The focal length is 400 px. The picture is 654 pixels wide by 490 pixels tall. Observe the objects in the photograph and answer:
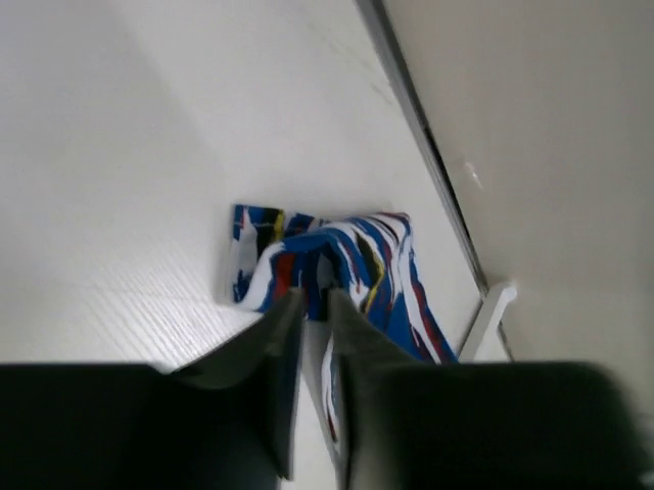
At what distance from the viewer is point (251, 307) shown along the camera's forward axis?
0.301 m

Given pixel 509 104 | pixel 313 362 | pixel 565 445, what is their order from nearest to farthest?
1. pixel 565 445
2. pixel 313 362
3. pixel 509 104

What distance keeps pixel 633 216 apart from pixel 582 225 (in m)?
0.051

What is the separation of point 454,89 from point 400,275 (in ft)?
0.780

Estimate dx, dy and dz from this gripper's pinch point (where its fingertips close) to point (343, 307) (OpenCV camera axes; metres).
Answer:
(0.010, 0.001, -0.032)

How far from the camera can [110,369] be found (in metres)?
0.034

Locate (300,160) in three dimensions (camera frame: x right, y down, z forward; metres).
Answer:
(-0.025, -0.079, 0.349)

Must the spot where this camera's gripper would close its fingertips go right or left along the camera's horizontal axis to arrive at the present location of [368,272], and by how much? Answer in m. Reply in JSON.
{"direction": "right", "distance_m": 0.036}

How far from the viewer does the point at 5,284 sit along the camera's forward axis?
201 mm

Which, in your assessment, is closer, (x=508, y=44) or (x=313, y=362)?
(x=313, y=362)

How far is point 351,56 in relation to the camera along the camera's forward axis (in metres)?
0.411

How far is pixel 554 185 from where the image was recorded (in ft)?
1.562

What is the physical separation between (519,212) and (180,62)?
1.437ft

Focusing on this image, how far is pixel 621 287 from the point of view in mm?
509

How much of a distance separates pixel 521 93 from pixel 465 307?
0.903 ft

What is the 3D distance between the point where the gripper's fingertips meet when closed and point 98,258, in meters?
0.154

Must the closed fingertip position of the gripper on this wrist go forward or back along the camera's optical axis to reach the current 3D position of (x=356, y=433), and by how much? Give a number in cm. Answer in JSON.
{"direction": "back", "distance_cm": 9.4}

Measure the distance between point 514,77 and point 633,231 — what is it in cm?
22.7

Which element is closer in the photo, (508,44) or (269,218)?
(269,218)

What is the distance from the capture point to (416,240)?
1.543ft

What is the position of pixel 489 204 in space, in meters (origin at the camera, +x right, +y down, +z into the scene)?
(0.216, -0.062, 0.538)

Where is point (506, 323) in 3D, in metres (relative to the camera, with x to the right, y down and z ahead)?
(0.289, 0.118, 0.651)

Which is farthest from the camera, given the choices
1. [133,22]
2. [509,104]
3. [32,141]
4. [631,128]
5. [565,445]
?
[509,104]

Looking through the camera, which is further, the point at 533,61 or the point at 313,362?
the point at 533,61

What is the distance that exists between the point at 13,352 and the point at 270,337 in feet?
0.605

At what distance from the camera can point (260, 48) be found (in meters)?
0.327

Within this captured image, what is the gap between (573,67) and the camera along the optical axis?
39.4 centimetres
